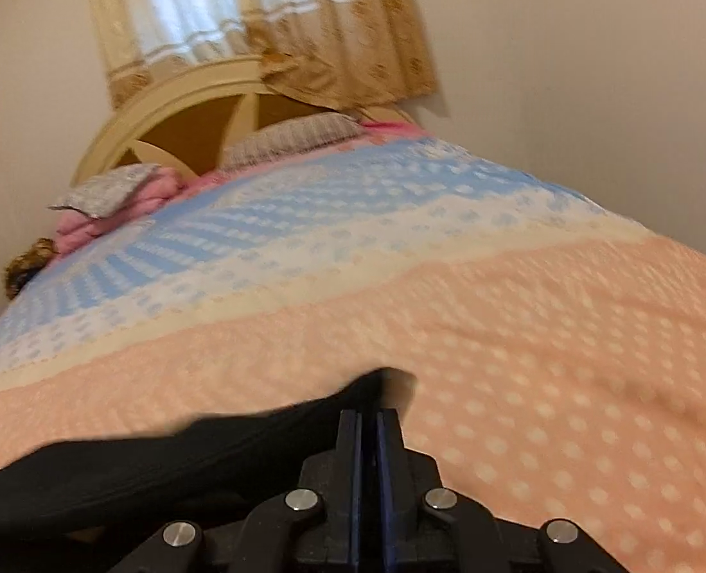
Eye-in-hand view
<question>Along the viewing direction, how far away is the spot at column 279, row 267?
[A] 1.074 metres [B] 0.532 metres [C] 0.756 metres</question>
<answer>B</answer>
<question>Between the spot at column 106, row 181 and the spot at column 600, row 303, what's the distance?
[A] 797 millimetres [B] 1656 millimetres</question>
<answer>B</answer>
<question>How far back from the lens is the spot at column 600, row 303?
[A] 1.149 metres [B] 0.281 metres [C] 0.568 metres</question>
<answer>B</answer>
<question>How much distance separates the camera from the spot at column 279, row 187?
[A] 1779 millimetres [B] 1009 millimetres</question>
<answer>B</answer>
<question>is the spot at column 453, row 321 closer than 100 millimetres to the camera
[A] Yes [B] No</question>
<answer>B</answer>
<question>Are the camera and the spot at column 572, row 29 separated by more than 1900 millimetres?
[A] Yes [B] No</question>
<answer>B</answer>
